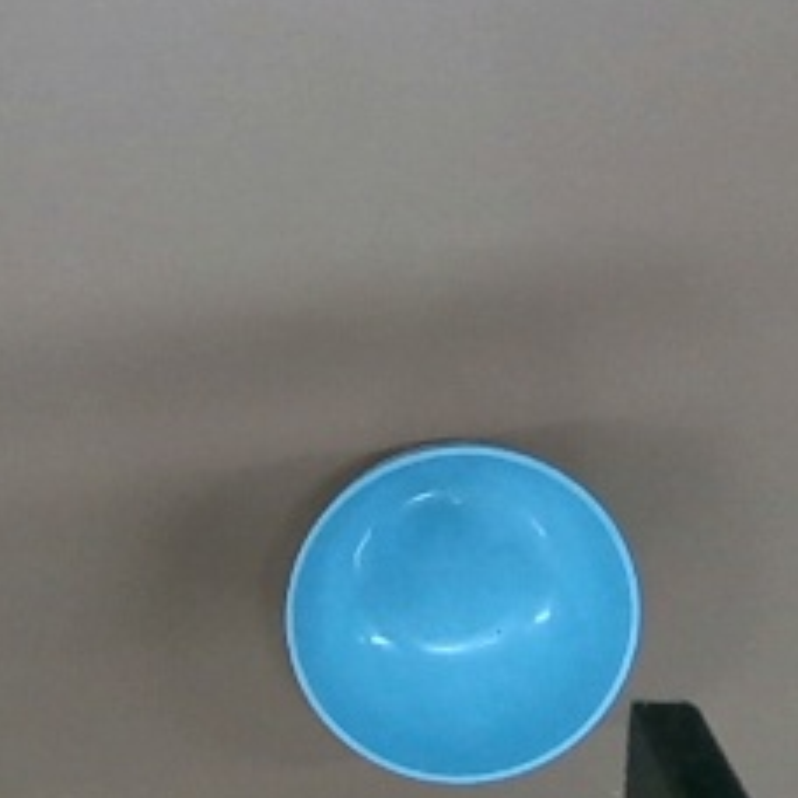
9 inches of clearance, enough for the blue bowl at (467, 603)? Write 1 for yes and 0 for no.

1

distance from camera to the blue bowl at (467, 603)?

Approximately 56.0 centimetres.

